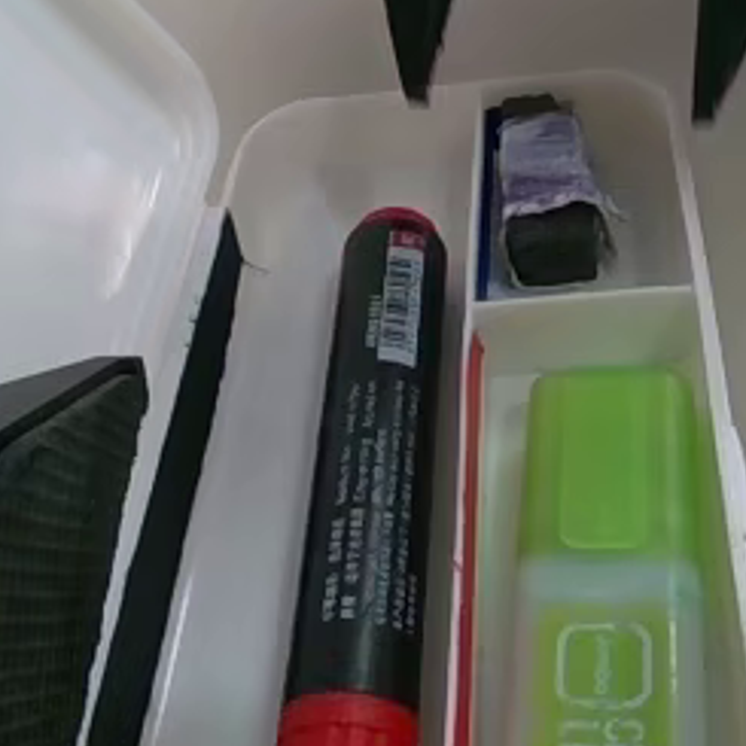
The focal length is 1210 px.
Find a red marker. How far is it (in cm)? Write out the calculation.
Position in the image: (345, 744)
Opposite edges: (299, 604), (420, 617)
Span in pixels = sqrt((420 - 299)^2 + (617 - 604)^2) = 122 px
True span: about 1.7 cm
Distance = focal length * true span / span in pixels = 1210 * 1.7 / 122 = 16.9 cm
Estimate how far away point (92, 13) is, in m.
0.218
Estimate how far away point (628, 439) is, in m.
0.180
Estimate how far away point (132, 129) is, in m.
0.219
